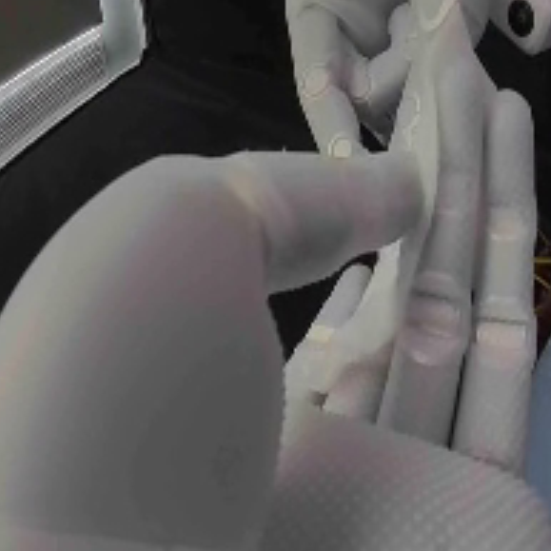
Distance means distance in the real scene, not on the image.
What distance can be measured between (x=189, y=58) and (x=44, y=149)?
66.5 cm

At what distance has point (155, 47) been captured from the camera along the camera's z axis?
4.941ft

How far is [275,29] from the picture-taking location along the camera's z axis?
1.232 m

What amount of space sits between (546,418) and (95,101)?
158.2cm

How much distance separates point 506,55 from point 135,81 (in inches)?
53.27

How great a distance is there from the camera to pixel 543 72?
0.894 meters

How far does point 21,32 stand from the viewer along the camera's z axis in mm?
1026

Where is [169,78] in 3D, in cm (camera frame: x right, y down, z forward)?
(-42.2, -63.8, 143.8)

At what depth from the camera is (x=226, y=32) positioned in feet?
4.336

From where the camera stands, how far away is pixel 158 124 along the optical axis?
1278 millimetres

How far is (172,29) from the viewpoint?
142.5cm

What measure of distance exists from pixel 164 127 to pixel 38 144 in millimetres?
494

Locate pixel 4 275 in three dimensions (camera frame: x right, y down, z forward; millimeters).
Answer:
(-771, 17, 934)

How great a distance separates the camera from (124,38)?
1.379 m

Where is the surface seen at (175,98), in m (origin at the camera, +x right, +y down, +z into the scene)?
(-0.373, -0.535, 1.359)

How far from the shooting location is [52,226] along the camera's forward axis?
40.25 inches
